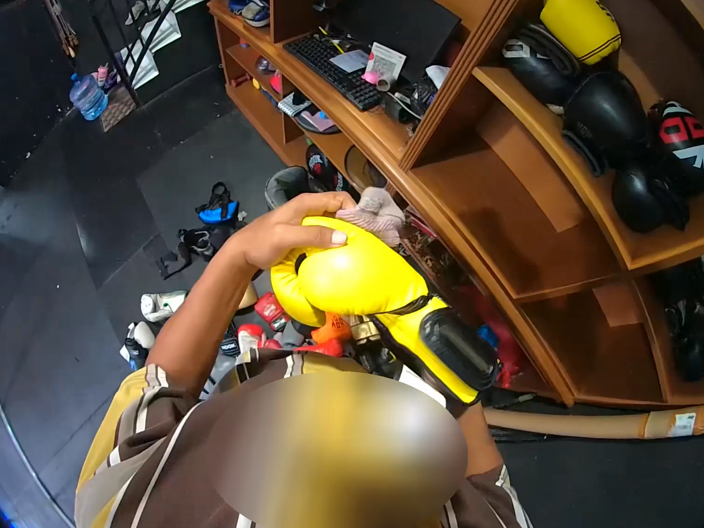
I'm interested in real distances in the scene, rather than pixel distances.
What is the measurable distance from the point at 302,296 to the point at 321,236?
6.6cm

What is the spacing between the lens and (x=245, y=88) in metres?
1.560

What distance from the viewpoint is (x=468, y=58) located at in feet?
1.219

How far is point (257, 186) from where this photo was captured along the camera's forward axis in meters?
1.534

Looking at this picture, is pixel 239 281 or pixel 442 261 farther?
pixel 442 261

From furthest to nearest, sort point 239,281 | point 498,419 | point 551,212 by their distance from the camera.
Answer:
point 498,419 → point 551,212 → point 239,281

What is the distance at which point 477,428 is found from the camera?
0.310 meters

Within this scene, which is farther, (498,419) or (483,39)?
(498,419)

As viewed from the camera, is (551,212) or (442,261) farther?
(442,261)

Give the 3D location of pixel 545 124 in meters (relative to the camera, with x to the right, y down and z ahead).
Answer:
(0.340, -0.243, 0.375)

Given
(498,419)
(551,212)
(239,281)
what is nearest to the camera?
(239,281)

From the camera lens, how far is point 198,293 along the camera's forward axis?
0.282m

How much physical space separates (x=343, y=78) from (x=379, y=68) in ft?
0.398

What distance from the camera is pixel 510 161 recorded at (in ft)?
2.715

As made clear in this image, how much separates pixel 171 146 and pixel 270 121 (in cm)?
75.6

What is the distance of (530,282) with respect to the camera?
0.731m

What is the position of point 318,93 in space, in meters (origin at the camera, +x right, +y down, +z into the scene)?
(-0.114, -0.558, 0.819)

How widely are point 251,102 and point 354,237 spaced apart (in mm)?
1743

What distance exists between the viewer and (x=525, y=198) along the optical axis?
0.795 metres

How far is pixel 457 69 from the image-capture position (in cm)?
40.3

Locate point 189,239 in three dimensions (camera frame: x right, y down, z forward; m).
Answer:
(-0.871, -0.122, 1.358)

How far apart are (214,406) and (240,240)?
17.0cm

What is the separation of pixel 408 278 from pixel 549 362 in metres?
0.777
